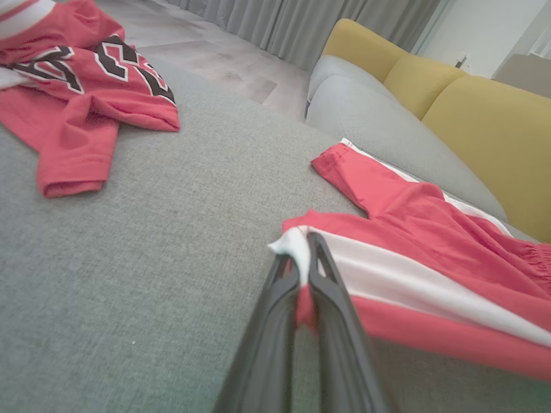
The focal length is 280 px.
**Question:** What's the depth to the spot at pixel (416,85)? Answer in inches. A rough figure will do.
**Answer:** 71 inches

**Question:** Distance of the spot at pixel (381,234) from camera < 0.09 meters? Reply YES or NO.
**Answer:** NO

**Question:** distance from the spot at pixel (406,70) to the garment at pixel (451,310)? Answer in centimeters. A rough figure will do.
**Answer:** 248 centimeters

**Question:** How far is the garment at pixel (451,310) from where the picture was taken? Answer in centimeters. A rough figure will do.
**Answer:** 11 centimeters

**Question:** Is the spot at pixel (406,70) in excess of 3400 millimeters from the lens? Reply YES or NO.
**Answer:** NO

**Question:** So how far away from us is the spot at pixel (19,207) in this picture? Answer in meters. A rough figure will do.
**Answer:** 0.16 meters

